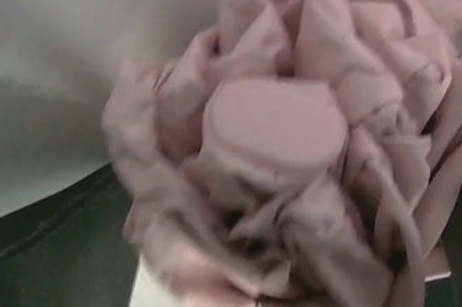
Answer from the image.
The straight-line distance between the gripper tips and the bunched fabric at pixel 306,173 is 2.2 inches.
